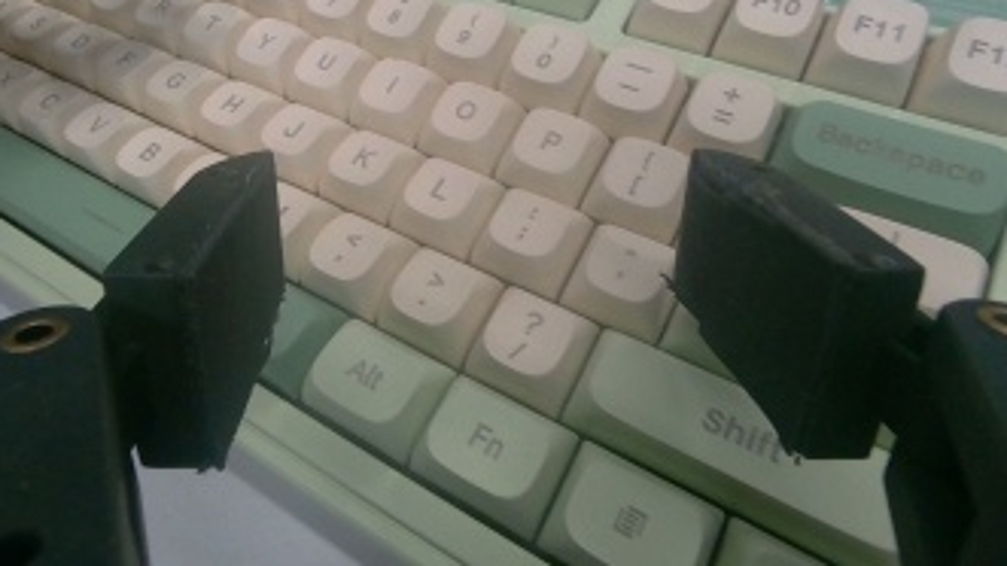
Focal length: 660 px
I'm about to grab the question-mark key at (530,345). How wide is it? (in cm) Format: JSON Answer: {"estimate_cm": 1.7}
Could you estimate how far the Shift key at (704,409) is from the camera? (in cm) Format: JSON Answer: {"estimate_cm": 9.9}
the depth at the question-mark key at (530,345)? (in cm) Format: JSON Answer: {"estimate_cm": 10.8}
